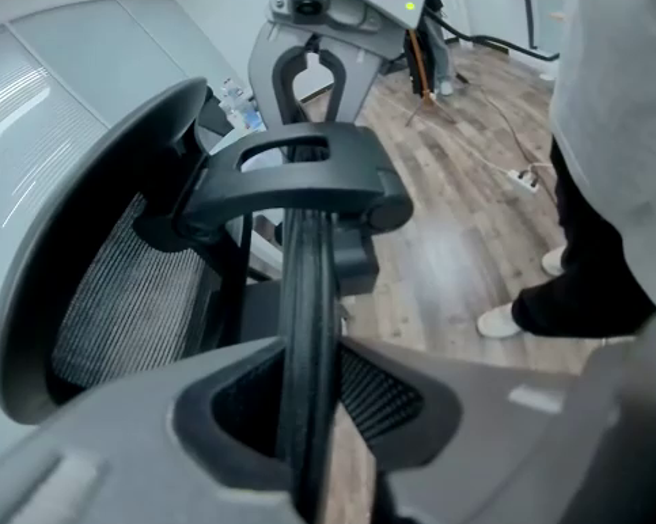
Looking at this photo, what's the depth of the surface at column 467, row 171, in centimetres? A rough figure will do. I'd estimate 116 cm.
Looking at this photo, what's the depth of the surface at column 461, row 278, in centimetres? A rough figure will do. I'd estimate 96 cm.
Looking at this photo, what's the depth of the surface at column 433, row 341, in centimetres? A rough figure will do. I'd estimate 89 cm.
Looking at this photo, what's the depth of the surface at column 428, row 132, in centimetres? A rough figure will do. I'd estimate 145 cm.
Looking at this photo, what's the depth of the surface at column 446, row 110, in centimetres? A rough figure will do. I'd estimate 147 cm.
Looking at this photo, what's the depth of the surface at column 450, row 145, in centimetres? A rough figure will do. I'd estimate 130 cm.
